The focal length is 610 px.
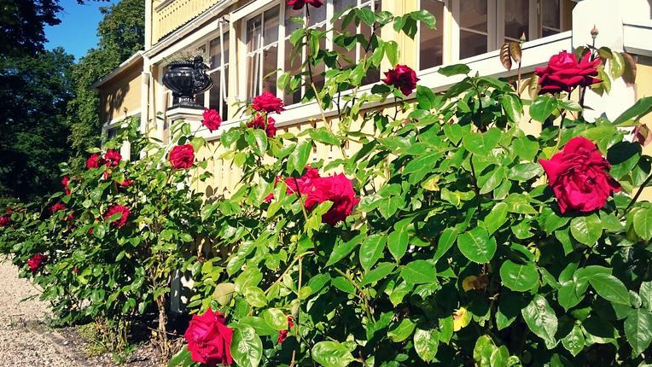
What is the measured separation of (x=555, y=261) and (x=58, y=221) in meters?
4.31

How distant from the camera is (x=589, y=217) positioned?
1381 millimetres

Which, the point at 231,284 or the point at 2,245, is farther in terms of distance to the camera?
the point at 2,245

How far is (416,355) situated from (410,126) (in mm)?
751

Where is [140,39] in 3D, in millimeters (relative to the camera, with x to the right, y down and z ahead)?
(-9410, -7302, 31295)

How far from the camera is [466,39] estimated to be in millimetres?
7204

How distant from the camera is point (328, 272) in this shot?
6.44 feet

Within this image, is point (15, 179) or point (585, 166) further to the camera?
point (15, 179)

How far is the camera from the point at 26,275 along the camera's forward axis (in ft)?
18.0

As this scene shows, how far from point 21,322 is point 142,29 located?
27.7 m

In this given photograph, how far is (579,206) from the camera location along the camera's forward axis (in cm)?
134

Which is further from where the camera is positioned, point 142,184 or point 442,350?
point 142,184

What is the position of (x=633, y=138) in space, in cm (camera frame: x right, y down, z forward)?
(116, -17, 225)

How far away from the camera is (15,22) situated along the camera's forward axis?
15.0 meters

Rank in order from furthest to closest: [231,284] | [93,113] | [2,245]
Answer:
[93,113] → [2,245] → [231,284]

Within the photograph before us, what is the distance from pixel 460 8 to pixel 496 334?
5910 millimetres

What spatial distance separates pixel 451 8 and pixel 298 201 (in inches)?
215

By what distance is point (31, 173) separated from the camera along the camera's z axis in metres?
27.3

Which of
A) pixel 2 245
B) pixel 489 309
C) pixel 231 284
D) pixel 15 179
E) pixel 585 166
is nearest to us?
pixel 585 166

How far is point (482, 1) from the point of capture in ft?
23.9

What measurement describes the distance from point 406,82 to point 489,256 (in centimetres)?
125

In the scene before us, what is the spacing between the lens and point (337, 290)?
6.67 feet

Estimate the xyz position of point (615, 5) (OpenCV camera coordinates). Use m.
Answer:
(1.16, -0.71, 2.40)
